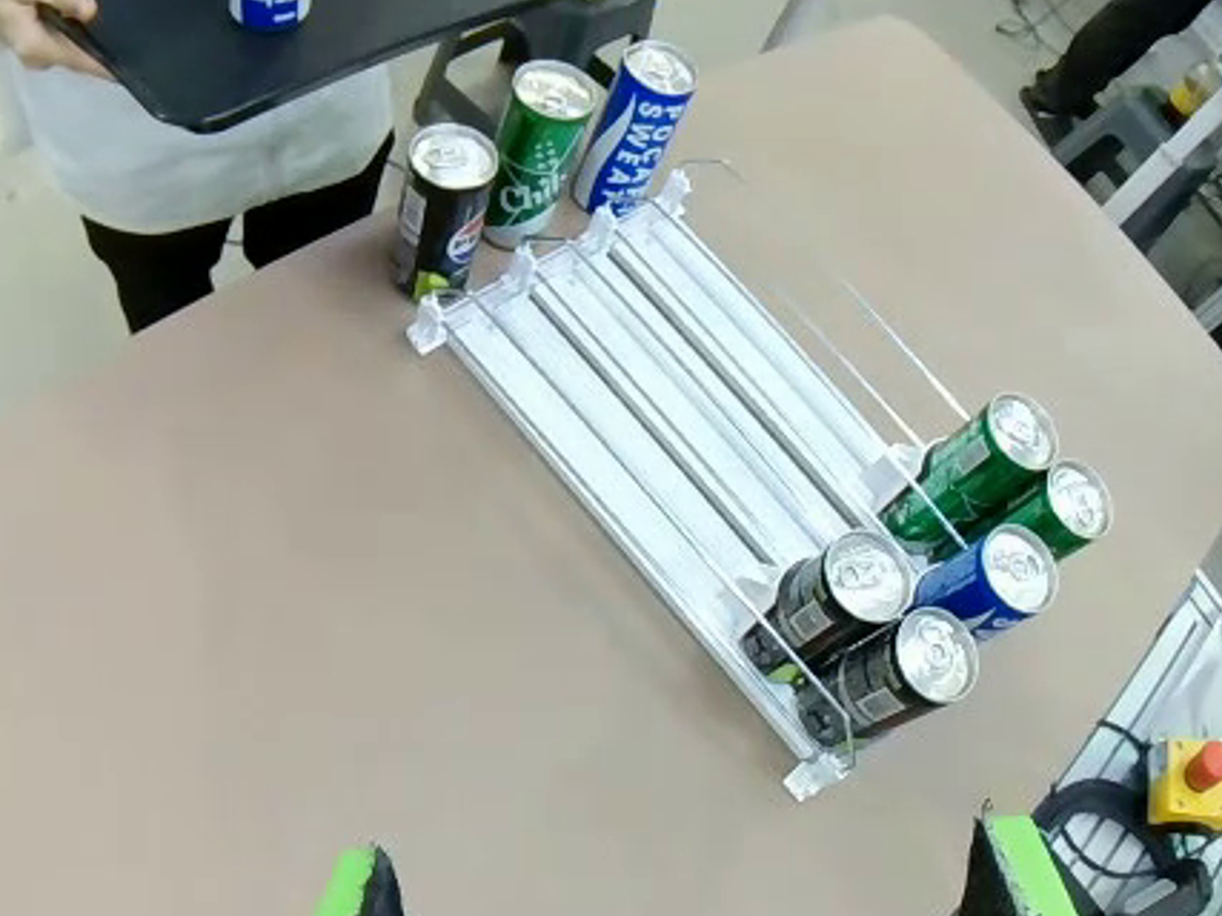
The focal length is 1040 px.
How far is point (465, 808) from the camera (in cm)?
54.6
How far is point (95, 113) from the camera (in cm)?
74.1
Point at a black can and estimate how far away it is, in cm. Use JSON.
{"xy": [450, 156], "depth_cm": 56.6}
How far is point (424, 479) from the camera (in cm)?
60.9
